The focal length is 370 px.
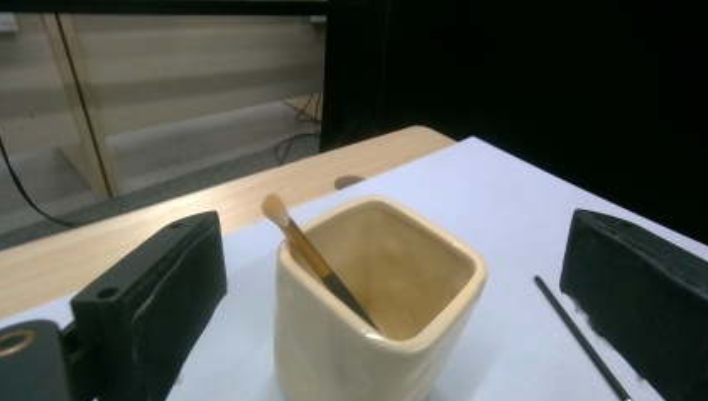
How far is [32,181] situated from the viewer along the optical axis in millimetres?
1239

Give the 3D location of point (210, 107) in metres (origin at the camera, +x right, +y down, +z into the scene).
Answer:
(-0.569, -0.369, 1.453)

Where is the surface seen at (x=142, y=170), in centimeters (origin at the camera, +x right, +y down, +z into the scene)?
(-84.6, -12.2, 146.4)

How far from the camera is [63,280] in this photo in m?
0.286

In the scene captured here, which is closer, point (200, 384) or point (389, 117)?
point (200, 384)

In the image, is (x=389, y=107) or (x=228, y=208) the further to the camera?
(x=389, y=107)

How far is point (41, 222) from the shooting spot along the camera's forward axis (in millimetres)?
1211

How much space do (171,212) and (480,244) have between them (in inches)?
12.40

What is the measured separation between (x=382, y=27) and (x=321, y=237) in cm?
128.9

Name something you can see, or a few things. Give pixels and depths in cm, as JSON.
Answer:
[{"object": "cup", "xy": [377, 310], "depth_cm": 25.4}, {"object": "wood-handled brush", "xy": [313, 259], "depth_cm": 17.1}]

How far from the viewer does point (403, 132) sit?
2.039 feet

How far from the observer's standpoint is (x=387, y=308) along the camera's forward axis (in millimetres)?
248

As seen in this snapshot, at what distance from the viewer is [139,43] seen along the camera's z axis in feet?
3.798

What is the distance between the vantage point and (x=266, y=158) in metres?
1.796

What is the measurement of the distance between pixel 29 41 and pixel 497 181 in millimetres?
1212

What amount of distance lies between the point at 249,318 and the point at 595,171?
1.065 m

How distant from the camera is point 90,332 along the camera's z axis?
0.057 meters

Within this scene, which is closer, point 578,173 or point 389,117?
point 578,173
